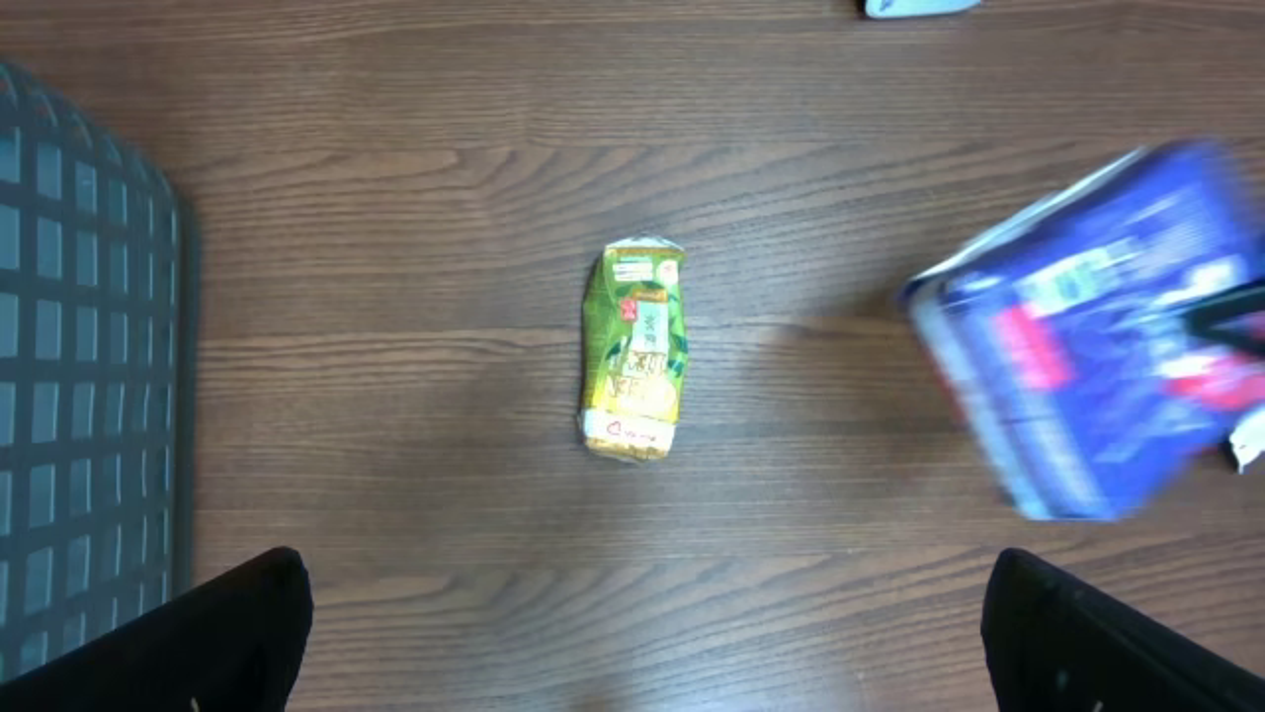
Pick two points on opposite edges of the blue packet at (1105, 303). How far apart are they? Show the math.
True size ~ 12.5 cm
Endpoints: (1047, 199), (1191, 456)
Size in the image = sqrt((1191 - 1047)**2 + (456 - 199)**2) = 295 px
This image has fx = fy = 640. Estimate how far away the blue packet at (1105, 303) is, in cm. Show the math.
Depth = focal length * true size / size in the image = 640 * 12.5 / 295 = 27.1 cm
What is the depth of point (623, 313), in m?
0.400
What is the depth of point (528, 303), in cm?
43.4
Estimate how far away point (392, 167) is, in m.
0.435
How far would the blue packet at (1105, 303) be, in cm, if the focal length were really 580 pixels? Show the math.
Depth = focal length * true size / size in the image = 580 * 12.5 / 295 = 24.6 cm
